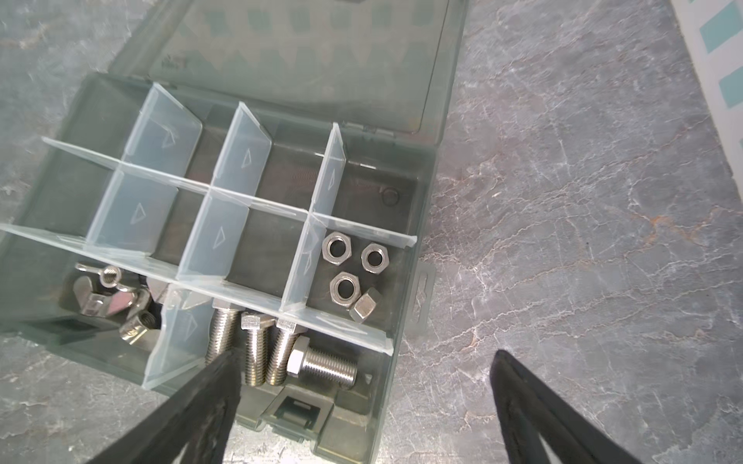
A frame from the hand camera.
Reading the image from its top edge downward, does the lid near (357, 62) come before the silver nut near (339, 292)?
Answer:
yes
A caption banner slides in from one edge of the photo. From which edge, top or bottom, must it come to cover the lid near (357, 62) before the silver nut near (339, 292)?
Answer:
top
